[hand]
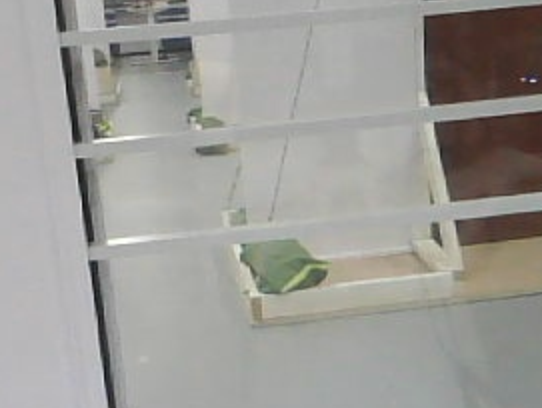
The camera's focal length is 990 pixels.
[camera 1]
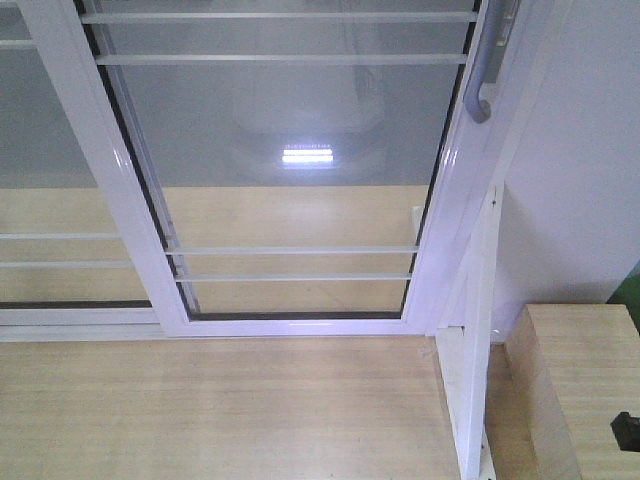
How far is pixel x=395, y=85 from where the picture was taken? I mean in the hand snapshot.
59.8cm
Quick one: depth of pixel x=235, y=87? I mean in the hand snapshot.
60.1cm
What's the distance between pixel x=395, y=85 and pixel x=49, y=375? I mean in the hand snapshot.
26.9cm
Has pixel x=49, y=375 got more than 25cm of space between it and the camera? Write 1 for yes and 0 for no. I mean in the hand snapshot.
1
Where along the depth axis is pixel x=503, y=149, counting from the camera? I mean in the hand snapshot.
59.5cm
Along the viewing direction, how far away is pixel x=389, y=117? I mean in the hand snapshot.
60.8cm
